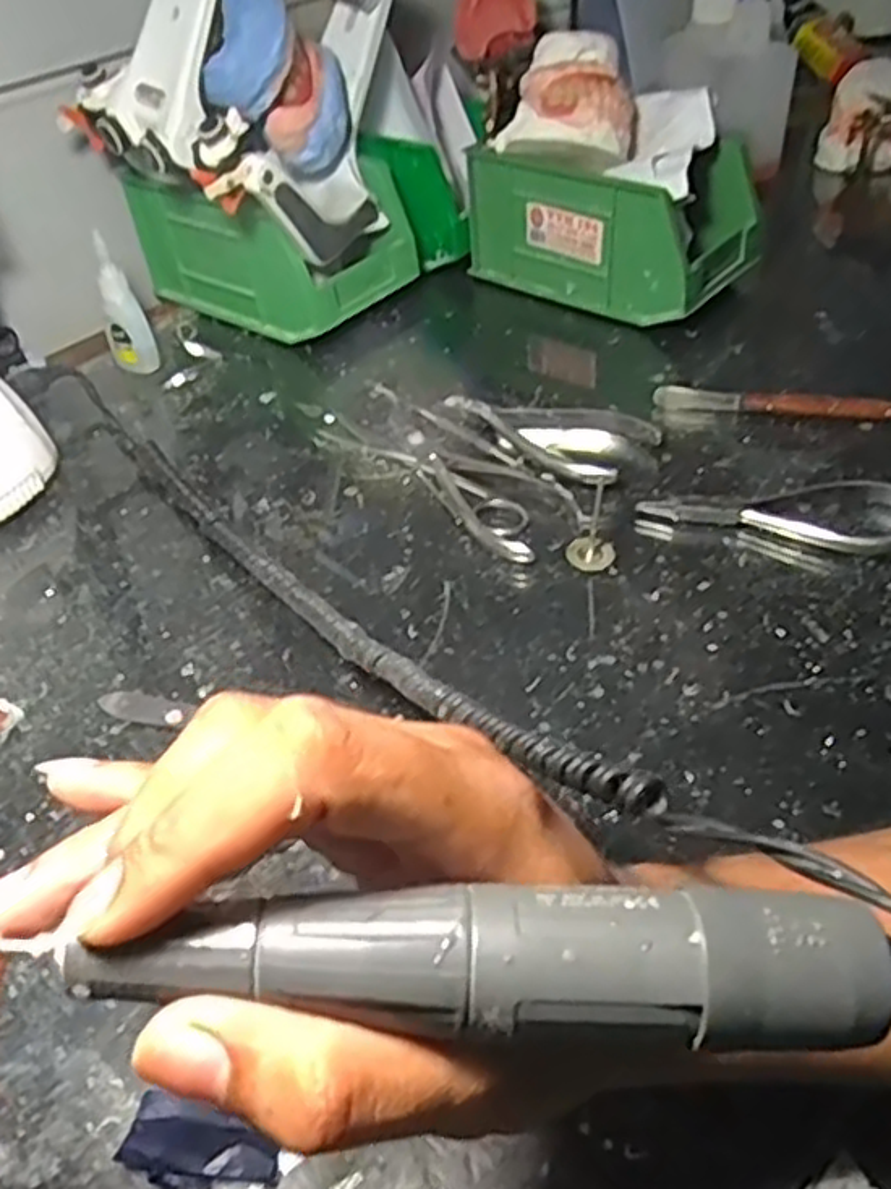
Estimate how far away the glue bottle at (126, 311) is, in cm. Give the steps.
Edges: (95, 229), (143, 375)
Real span ≈ 9.3 cm
Span in the image = √((143 - 95)² + (375 - 229)²) = 154 px
Focal length ≈ 940 px
Distance from the camera = focal length · real span / span in the image = 940 · 9.3 / 154 = 56.8 cm
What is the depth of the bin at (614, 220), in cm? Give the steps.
Edges: (470, 239), (761, 229)
Real span ≈ 19.1 cm
Span in the image = √((761 - 470)² + (239 - 229)²) = 291 px
Distance from the camera = focal length · real span / span in the image = 940 · 19.1 / 291 = 61.7 cm
